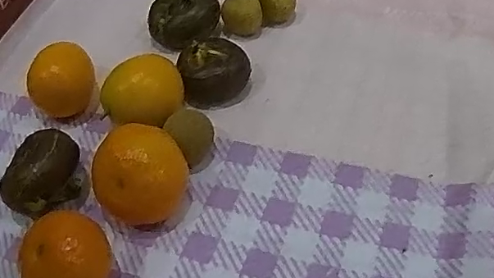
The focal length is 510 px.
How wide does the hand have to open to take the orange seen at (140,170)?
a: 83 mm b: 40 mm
b
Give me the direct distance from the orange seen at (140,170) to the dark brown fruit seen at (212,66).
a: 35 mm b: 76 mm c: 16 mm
b
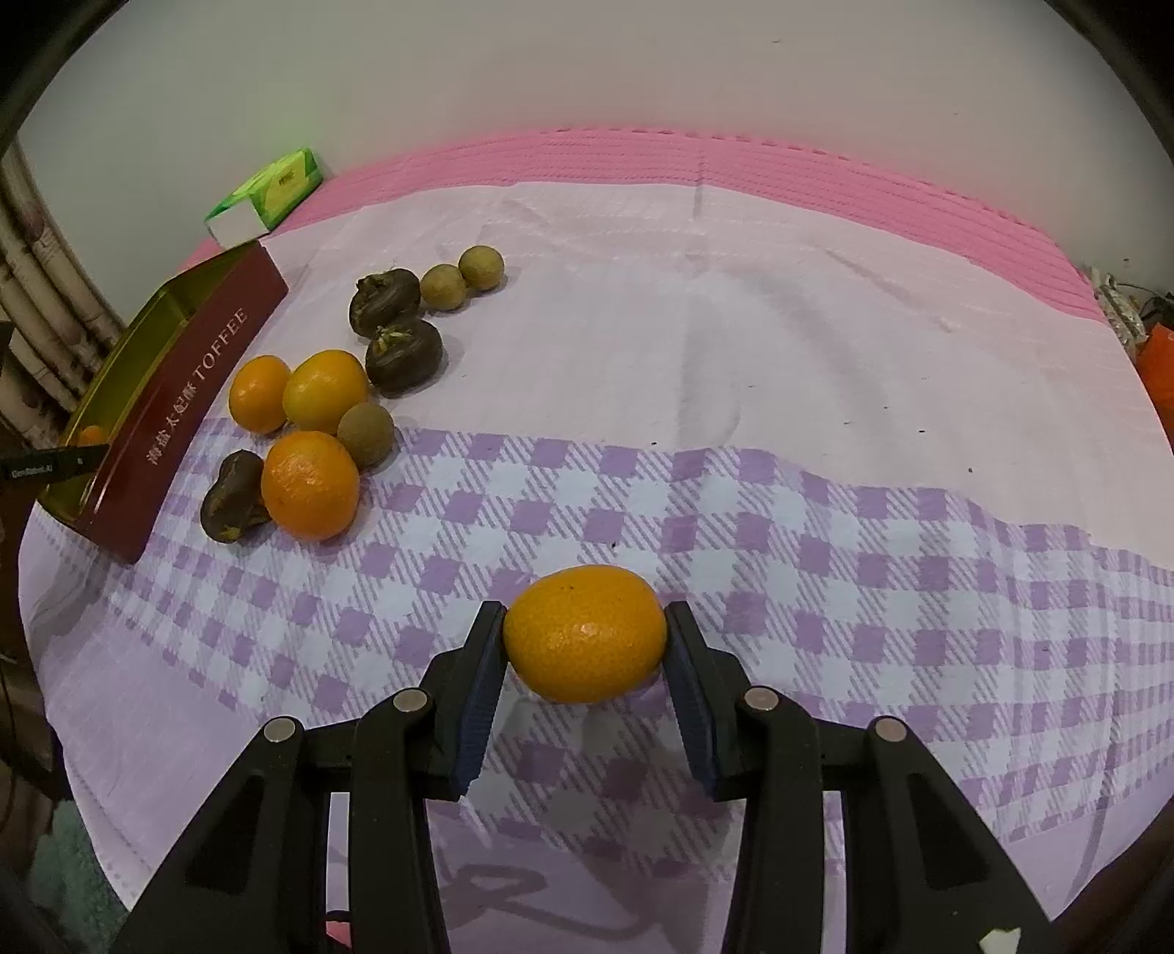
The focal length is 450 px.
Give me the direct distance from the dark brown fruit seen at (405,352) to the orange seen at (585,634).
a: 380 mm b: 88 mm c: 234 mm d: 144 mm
d
